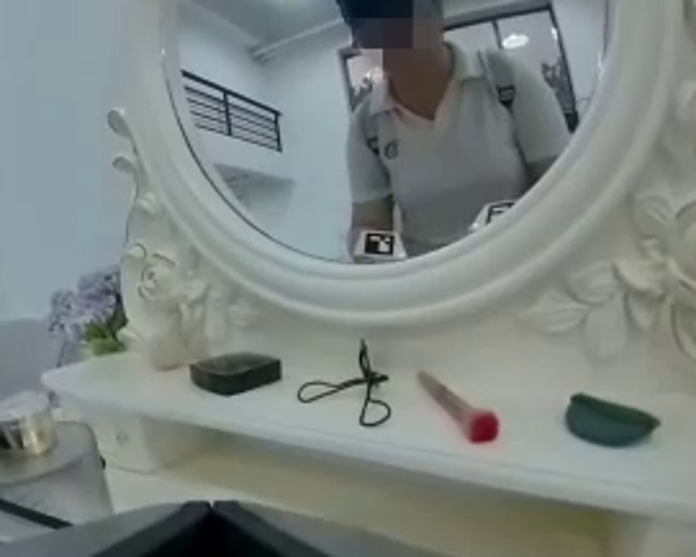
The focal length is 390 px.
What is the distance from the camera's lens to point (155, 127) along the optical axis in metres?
0.40

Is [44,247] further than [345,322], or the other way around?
[44,247]

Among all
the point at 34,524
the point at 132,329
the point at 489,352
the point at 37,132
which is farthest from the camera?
the point at 37,132

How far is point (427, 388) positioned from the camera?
29.6cm

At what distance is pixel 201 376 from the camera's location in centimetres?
31.4

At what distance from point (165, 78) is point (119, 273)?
26.8 cm

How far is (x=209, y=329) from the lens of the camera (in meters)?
0.40

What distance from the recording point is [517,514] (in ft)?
0.91

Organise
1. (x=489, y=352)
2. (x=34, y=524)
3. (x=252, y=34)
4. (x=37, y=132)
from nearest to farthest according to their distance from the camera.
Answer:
(x=34, y=524) < (x=489, y=352) < (x=252, y=34) < (x=37, y=132)

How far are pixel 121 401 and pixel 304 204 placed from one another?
0.26m

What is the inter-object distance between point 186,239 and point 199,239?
0.03 m

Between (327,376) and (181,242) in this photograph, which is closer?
(327,376)

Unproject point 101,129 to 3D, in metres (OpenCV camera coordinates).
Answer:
(-0.351, -0.237, 0.487)

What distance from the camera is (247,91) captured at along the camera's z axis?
404 millimetres

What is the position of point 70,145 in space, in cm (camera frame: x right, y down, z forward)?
(-44.6, -24.3, 52.7)

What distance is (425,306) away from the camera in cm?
30.8

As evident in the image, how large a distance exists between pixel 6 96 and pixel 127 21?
561mm

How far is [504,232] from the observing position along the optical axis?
11.30 inches

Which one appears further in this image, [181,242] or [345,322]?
[181,242]

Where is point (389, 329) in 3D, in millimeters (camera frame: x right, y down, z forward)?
(33, 41, 321)

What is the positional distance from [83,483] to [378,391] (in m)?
0.22

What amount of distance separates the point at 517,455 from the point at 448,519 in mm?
115

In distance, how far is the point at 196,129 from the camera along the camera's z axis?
1.376 ft
